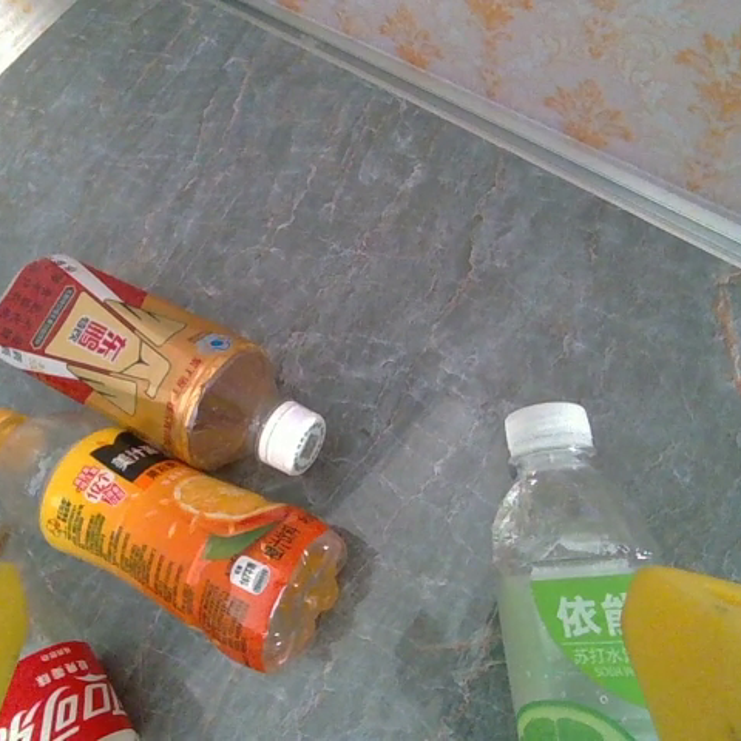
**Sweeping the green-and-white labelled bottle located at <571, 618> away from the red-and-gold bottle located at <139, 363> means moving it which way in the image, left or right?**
Right

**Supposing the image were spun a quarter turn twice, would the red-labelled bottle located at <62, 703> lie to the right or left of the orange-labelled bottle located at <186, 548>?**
Right

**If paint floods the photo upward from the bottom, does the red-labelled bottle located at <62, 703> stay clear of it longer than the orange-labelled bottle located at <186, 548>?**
No

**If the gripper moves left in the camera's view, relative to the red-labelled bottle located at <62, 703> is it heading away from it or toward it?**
Toward it

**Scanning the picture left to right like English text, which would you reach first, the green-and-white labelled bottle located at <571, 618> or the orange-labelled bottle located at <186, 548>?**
The orange-labelled bottle

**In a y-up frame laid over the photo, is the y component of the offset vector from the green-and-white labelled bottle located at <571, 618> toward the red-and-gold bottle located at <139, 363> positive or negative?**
Positive

